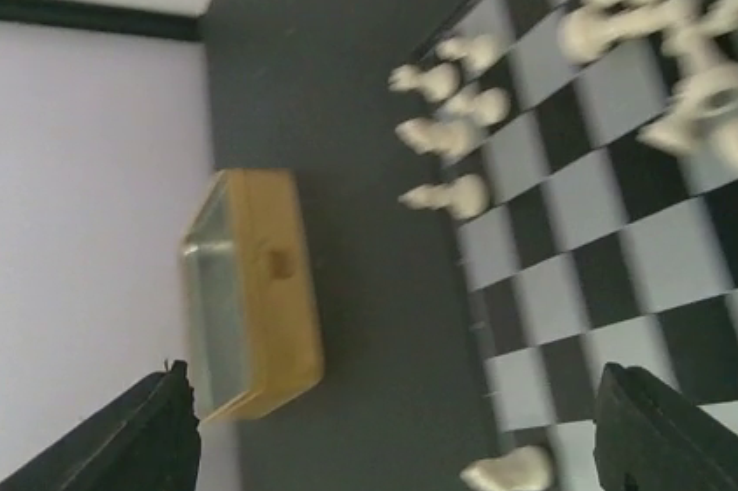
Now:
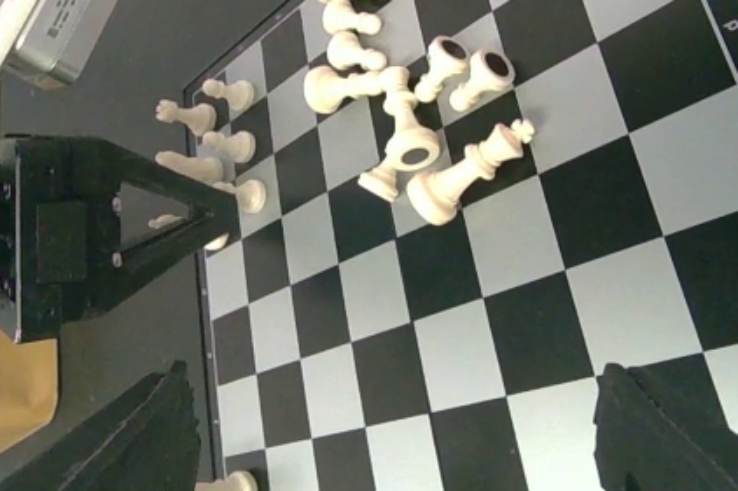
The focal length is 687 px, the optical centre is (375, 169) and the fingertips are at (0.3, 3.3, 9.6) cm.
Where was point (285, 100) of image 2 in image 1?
[536, 50]
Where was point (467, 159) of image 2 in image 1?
out of view
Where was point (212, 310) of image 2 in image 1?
[475, 279]
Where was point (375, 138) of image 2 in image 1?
[650, 84]
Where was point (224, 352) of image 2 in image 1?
[497, 322]
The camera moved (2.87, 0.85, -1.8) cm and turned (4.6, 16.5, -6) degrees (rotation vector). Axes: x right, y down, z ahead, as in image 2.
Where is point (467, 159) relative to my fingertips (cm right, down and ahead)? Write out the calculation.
In image 1: out of view, so can't triangulate
Estimated depth ≈ 22.3 cm
Right of the camera = (x − centre x) × depth / focal length = (467 − 375) × 22.3 / 687 = 3.0 cm
Down from the camera = (y − centre y) × depth / focal length = (159 − 169) × 22.3 / 687 = -0.3 cm
From the fingertips = (right, down, depth) − fingertips = (3.0, -0.3, 22.3) − (0.3, 3.3, 9.6) = (2.7, -3.6, 12.7) cm
If I closed now, would that point be between the fingertips? no
